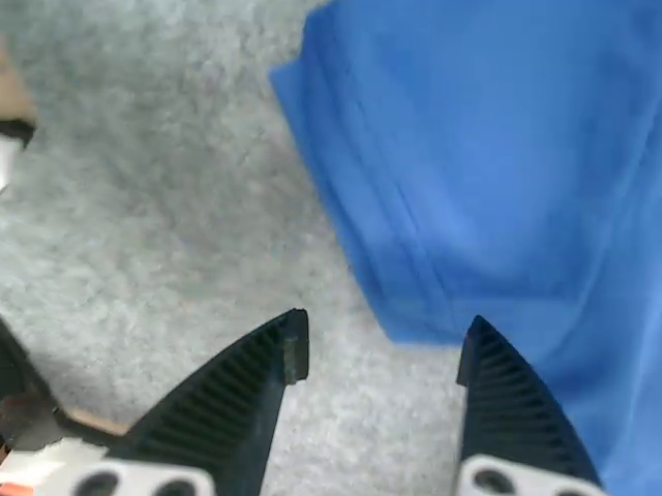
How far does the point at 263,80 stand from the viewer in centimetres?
13.6

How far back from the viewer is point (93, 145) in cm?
14.8

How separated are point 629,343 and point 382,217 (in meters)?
0.103

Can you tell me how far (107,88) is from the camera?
13.8cm

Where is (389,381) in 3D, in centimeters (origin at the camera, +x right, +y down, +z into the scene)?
(2.0, 5.6, 19.7)

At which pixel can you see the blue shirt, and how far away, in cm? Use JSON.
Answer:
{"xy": [487, 154], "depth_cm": 14.3}

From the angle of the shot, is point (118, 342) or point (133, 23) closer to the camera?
point (133, 23)

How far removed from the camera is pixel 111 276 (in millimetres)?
178

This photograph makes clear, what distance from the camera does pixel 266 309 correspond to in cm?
18.1

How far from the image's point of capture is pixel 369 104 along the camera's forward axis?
0.452 feet

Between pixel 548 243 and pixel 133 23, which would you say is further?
pixel 548 243

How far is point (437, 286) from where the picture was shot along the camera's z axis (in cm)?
17.0

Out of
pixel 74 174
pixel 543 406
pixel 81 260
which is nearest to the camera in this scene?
pixel 543 406

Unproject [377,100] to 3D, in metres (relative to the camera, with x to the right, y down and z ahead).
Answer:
(0.010, -0.043, 0.137)

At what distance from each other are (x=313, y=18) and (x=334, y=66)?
1.3cm

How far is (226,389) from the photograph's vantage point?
0.098 m

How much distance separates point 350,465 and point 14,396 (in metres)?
0.158

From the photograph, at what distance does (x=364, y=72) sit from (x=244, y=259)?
3.07 inches
